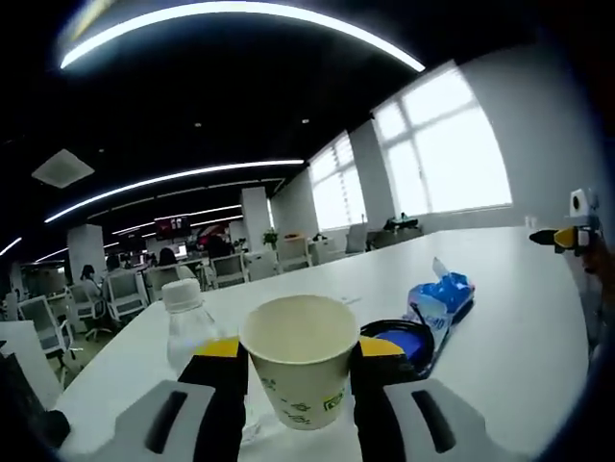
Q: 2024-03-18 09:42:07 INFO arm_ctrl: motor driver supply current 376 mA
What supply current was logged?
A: The logged supply current was 376 mA.
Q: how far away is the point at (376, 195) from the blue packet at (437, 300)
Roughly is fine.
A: approx. 3.3 metres
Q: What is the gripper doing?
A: Holding a paper cup
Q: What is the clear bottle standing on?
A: The white table
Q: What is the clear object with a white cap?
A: It is a plastic bottle.
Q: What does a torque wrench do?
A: It tightens a bolt or nut to a set torque.
